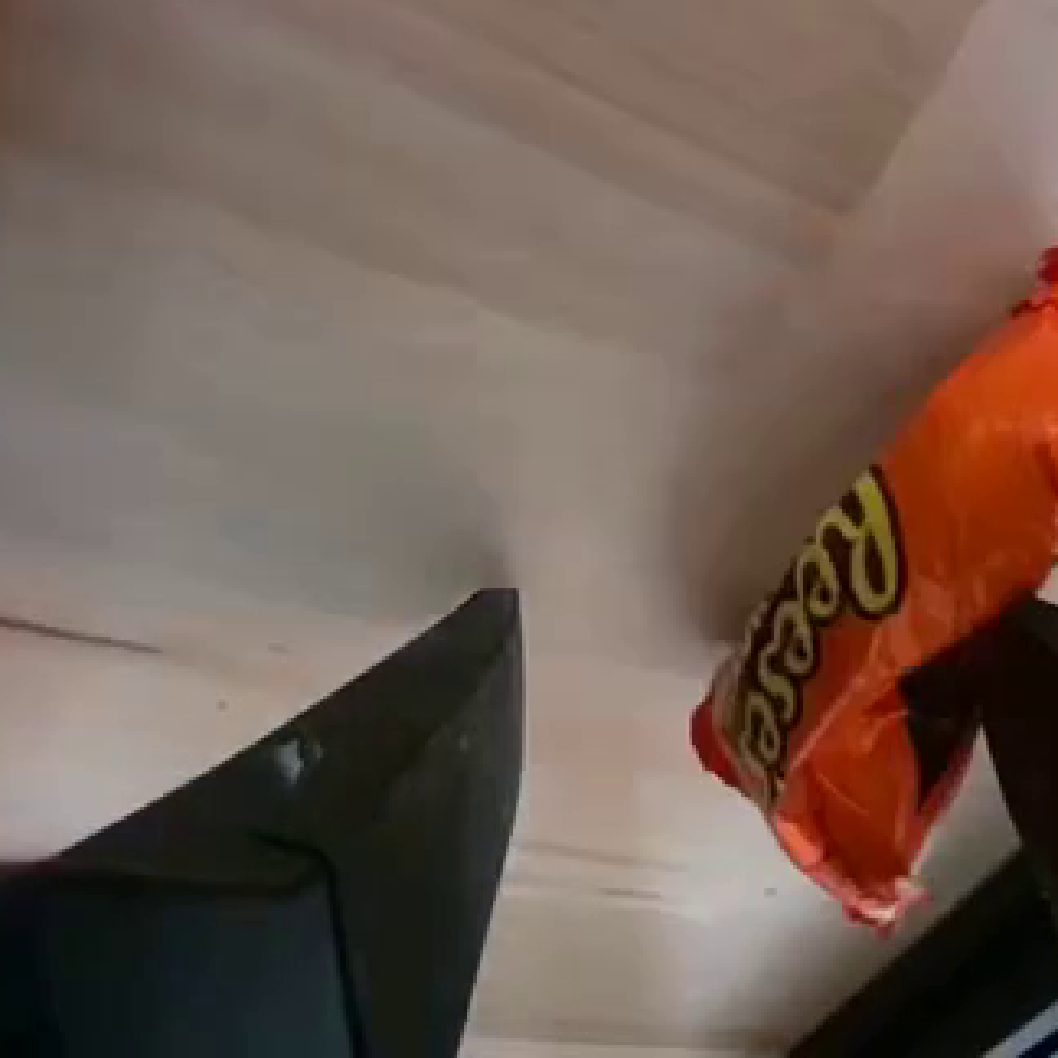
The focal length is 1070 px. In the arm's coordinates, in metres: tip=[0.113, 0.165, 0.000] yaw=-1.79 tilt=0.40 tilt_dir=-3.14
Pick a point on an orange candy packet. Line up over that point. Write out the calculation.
Orange candy packet: pixel (834, 716)
Where the gripper would land: (785, 644)
Offset right in the picture ≈ 0.002 m
Offset up in the picture ≈ 0.006 m, ignoring height (the point only appears below the landing spot because of the viewpoint)
Picture right, in the arm's axes = (cos(yaw), sin(yaw)) = (cos(-1.79), sin(-1.79)) = (-0.217, -0.976)
Picture up, in the arm's axes = (-sin(yaw), cos(yaw)) = (0.976, -0.217)
Move = offset right × picture right + offset up × picture up = 0.002 × (-0.217, -0.976) + 0.006 × (0.976, -0.217) = (0.005, -0.003) m
New position = tip + move = (0.113, 0.165) + (0.005, -0.003) = (0.118, 0.162) m
Length of the move = √(0.005² + (-0.003)²) = 0.006 m
Lined up already (within 0.02 m)? 0.006 < 0.02, so yes
